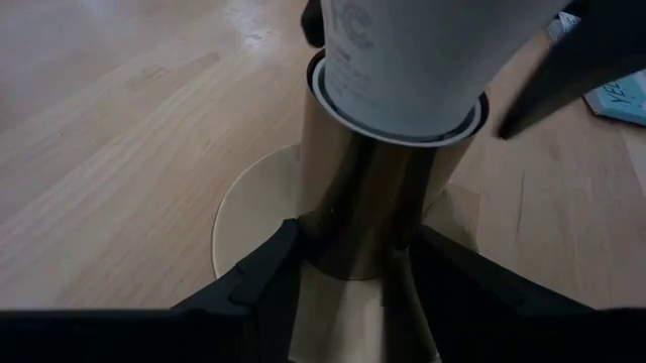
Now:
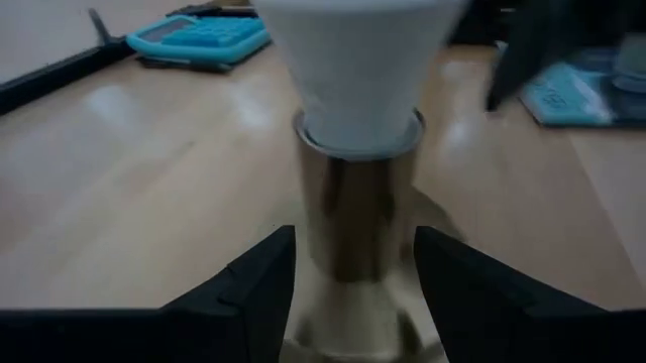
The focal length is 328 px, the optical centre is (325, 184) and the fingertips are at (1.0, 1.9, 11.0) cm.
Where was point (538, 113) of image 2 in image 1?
[596, 105]
